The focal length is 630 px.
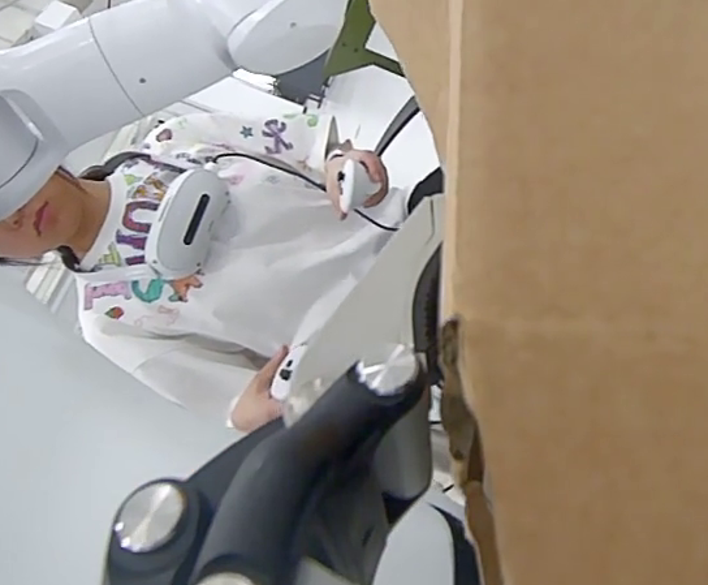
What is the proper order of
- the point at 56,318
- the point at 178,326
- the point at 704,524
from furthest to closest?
1. the point at 178,326
2. the point at 56,318
3. the point at 704,524

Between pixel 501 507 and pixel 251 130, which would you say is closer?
pixel 501 507

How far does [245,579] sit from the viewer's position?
67 millimetres

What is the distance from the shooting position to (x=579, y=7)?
0.292ft

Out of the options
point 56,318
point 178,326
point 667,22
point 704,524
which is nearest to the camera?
point 704,524

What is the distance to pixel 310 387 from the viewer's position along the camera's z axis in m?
0.089

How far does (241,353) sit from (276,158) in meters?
0.300

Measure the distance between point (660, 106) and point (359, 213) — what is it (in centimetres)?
90.3

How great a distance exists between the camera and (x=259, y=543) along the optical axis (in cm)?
7.0

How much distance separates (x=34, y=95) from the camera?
1.716ft

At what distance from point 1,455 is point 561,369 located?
425 mm

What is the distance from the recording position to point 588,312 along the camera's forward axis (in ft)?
0.217

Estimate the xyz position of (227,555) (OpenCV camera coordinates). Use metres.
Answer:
(-0.012, 0.026, 0.070)

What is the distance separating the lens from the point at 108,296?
3.177ft

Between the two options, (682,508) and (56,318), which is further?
(56,318)

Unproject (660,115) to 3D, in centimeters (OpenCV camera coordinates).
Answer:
(4.2, -2.4, 7.8)

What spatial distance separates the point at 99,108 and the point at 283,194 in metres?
0.447

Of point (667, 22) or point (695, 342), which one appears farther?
point (667, 22)

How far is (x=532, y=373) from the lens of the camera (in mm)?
64

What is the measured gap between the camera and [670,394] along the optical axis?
6.2 centimetres

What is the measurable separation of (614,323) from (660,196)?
0.019 m

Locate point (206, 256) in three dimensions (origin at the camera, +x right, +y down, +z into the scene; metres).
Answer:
(-0.214, -0.060, 0.971)

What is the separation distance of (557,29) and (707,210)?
0.123 feet
